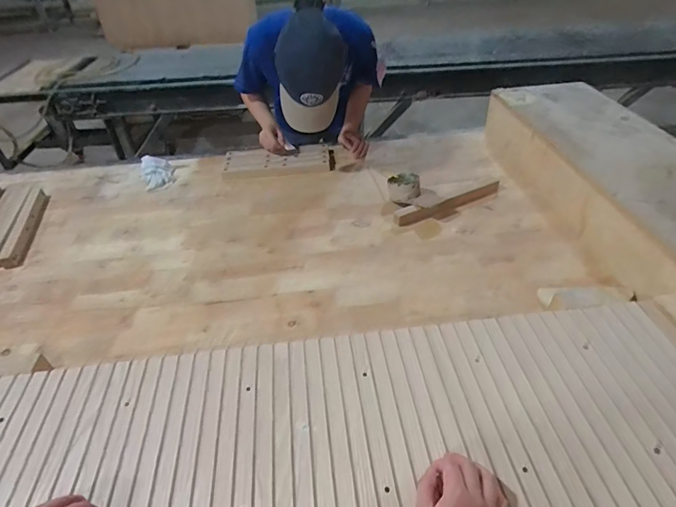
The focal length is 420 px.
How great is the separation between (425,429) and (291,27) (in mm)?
921

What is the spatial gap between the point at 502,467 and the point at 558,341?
0.765 feet

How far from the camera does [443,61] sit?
217.9cm

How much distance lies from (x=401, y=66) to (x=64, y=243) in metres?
1.86

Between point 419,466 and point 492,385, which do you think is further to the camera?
point 492,385

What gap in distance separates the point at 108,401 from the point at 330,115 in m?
0.87

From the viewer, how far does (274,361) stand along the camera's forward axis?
25.58 inches

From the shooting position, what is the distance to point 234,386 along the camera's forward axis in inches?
24.42

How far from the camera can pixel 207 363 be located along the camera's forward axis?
65.4cm

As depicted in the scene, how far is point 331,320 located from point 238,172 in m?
0.62

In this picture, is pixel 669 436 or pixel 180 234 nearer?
pixel 669 436

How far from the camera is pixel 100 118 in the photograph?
7.202 feet

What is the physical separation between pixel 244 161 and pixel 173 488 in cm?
93.3

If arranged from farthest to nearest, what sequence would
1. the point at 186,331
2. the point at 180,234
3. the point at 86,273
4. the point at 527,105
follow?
the point at 527,105 > the point at 180,234 > the point at 86,273 > the point at 186,331

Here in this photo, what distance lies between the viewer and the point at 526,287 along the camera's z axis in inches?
33.46

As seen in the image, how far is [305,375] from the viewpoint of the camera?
2.066ft

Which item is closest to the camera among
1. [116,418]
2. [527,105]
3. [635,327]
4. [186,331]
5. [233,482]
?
[233,482]

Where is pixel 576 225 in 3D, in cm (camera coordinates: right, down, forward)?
(55.3, -6.5, 97.2)

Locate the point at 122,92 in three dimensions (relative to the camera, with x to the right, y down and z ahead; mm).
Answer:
(-1052, -789, 2051)

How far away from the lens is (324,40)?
3.259 ft

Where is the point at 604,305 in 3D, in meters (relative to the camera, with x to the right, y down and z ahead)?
(0.450, 0.088, 0.708)

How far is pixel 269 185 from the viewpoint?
1204 mm

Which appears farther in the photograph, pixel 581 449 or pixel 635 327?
pixel 635 327
